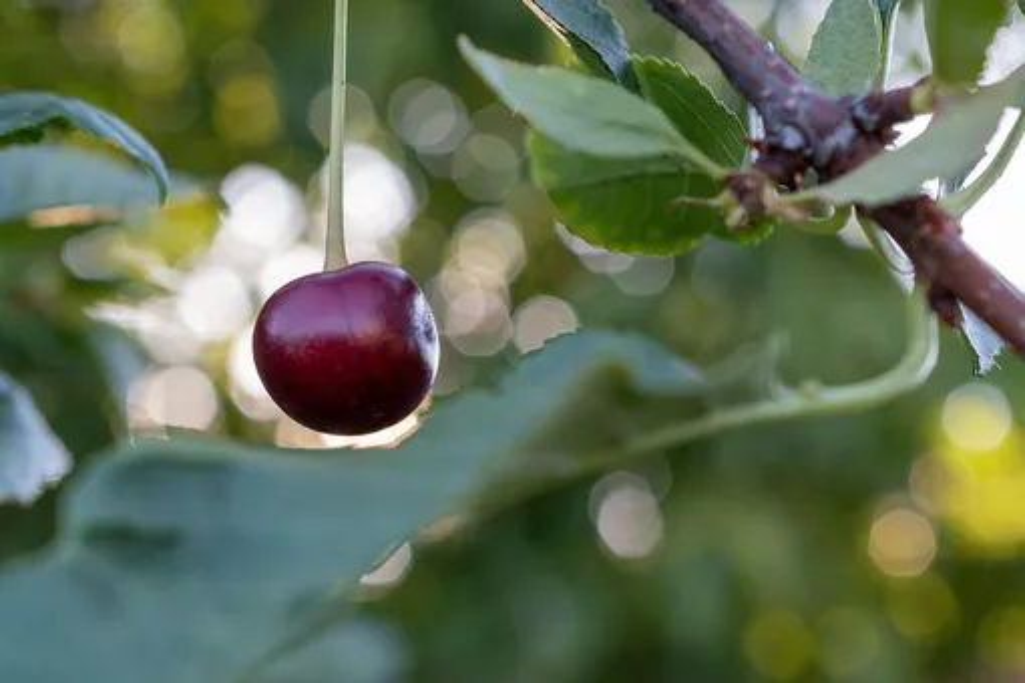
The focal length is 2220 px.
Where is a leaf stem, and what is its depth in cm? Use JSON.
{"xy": [816, 398], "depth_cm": 21.9}
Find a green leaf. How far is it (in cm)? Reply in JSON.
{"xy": [581, 109], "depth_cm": 20.5}
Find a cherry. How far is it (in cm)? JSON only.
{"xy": [348, 348], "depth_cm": 24.6}
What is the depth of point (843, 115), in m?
0.228
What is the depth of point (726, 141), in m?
0.247
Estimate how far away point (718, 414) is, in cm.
21.1
